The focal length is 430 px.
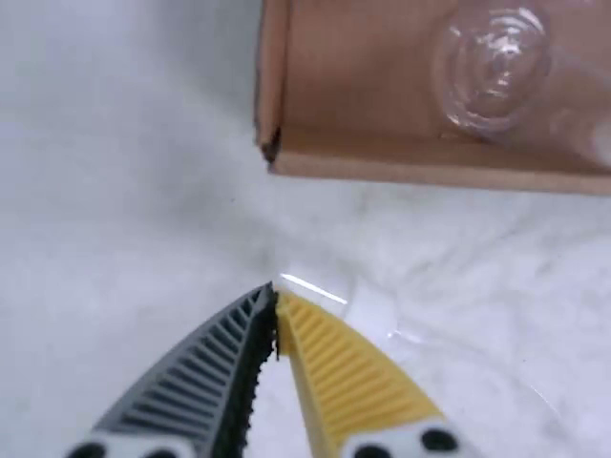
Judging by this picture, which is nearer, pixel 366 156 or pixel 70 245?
pixel 366 156

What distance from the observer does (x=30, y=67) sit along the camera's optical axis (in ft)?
0.436

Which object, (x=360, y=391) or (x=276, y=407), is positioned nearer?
(x=360, y=391)

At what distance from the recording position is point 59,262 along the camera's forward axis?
5.96 inches

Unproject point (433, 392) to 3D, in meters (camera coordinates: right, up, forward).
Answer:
(0.050, -0.064, 0.170)

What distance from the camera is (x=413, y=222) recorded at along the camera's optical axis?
0.151m

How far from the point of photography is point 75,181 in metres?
0.144

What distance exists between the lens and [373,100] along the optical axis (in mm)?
136

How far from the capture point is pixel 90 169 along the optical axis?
5.62 inches

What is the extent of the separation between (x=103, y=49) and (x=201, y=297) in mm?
87

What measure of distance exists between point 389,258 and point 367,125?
0.155 feet

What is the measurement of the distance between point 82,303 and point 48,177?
46mm

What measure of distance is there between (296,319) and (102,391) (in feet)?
0.322

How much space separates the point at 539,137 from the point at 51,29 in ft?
0.512

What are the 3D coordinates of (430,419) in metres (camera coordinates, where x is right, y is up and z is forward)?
(0.024, -0.036, 0.083)

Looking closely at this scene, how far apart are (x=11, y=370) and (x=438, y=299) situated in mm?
162

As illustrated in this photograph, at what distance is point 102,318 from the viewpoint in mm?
158

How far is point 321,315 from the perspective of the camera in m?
0.117

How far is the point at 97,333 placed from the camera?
159 millimetres

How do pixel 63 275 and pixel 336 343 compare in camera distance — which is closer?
pixel 336 343

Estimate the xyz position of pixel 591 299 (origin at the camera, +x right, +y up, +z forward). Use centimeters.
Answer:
(10.6, -2.5, 16.0)
